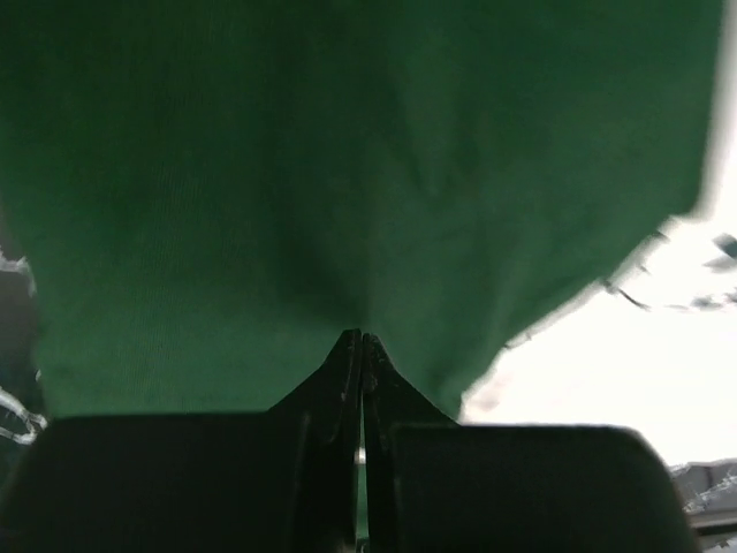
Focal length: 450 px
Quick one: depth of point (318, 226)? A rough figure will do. approx. 14 centimeters
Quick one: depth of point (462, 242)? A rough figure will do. approx. 15 centimeters
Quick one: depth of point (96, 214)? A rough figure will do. approx. 13 centimeters
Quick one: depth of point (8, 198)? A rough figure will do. approx. 12 centimeters
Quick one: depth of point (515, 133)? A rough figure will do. approx. 13 centimeters
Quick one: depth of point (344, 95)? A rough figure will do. approx. 12 centimeters
